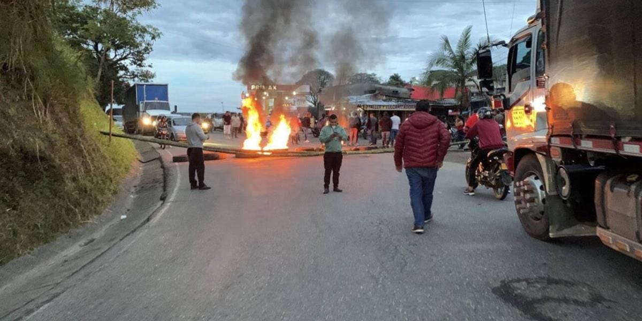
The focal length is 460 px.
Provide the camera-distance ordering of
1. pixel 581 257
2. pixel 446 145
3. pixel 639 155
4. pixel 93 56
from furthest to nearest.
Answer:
pixel 93 56, pixel 446 145, pixel 581 257, pixel 639 155

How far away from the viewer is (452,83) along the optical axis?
30.2m

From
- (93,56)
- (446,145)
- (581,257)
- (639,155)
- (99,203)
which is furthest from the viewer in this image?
(93,56)

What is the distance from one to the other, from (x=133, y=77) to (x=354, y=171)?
32602 mm

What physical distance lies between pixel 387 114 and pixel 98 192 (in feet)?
49.8

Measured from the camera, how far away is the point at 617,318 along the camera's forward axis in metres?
3.25

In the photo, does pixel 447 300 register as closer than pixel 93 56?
Yes

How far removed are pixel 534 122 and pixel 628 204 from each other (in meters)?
1.86

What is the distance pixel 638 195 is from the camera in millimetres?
3430

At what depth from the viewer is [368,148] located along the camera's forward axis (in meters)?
19.3

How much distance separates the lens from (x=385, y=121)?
19984mm

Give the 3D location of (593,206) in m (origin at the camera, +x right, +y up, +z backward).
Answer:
(2.66, -0.45, -4.47)

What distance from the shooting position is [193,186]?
9719 millimetres

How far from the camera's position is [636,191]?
11.3 feet

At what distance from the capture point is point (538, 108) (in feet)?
16.9

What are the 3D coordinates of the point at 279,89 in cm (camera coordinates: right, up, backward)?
(-206, 355, -2269)

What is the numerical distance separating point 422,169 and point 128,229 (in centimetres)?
432

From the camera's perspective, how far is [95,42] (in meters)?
22.8

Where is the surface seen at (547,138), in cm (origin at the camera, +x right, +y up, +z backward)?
(235, 23, -474)

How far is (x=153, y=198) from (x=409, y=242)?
19.9 feet

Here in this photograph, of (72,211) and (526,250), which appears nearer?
(526,250)

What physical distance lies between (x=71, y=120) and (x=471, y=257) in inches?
295

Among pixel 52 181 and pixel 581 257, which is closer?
pixel 581 257
